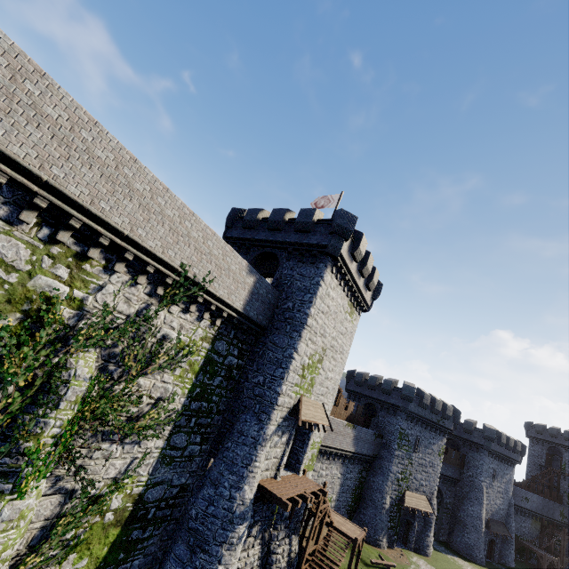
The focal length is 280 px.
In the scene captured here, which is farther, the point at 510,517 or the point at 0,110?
the point at 510,517

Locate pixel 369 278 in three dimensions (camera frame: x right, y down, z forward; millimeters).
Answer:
(7321, -498, 24531)

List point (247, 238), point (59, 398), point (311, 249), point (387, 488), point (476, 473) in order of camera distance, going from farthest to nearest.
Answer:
point (476, 473)
point (387, 488)
point (247, 238)
point (311, 249)
point (59, 398)

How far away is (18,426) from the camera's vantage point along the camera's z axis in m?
8.65

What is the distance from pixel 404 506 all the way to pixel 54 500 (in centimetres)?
3504

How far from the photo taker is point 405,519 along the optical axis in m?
33.4

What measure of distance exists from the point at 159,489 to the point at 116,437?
4452 millimetres

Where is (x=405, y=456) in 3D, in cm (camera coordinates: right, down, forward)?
(1452, 2058, 3403)

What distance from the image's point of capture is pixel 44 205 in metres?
8.42

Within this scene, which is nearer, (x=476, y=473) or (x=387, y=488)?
(x=387, y=488)

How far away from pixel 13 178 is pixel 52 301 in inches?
148

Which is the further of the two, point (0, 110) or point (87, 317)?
point (87, 317)

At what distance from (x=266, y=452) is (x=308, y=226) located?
566 inches

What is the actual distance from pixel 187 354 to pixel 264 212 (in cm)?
1357

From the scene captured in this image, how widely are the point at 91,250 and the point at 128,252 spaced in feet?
3.85

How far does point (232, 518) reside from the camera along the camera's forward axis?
45.9 feet

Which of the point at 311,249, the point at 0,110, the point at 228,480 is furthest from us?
the point at 311,249

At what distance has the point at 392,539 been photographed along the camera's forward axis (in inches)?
1250

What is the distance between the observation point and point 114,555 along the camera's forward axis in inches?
492

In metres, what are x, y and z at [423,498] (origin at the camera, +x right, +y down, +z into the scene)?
(16.90, 25.98, 34.56)

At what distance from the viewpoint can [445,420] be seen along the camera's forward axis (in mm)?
37656

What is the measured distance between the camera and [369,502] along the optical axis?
3162 cm

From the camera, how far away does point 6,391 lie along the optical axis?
8.41 meters
